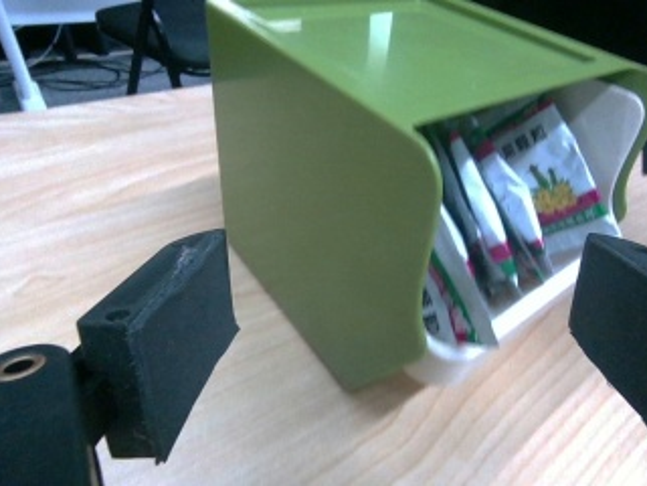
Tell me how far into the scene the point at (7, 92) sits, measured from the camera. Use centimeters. 163.0 cm.
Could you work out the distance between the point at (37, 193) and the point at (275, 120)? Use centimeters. 19.6 cm.
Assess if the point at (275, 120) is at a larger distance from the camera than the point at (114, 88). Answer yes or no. No.
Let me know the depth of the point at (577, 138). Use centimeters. 19.8 cm.
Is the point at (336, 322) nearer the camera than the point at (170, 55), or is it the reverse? The point at (336, 322).
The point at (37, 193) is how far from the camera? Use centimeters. 28.3 cm.
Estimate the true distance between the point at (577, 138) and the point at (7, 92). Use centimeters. 194.2 cm.
